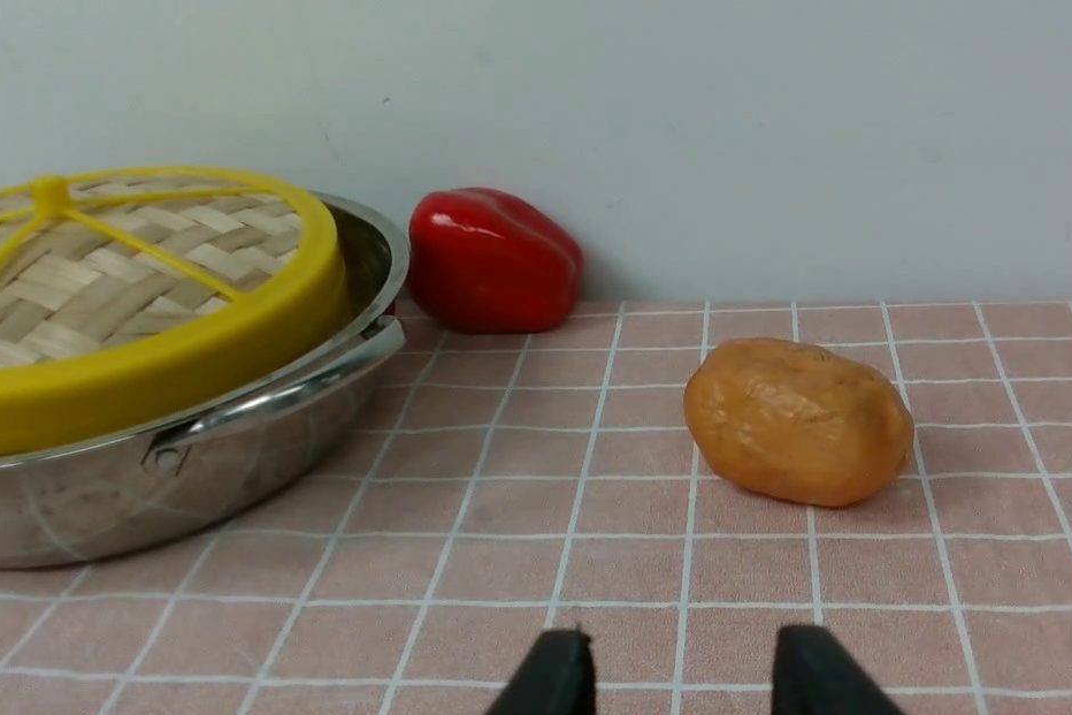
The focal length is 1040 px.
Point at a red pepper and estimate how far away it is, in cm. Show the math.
Position in the image: (498, 260)
Edges: (495, 190), (495, 333)
Apparent size = 333 − 190 = 143 px
Real size ≈ 7.0 cm
Distance = focal length × real size ÷ apparent size = 1040 × 7.0 ÷ 143 = 50.9 cm
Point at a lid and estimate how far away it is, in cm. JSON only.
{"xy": [114, 291], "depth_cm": 37.7}
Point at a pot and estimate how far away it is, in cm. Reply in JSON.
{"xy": [84, 502], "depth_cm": 35.5}
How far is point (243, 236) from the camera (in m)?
0.421
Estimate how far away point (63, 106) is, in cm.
52.9
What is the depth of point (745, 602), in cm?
35.2
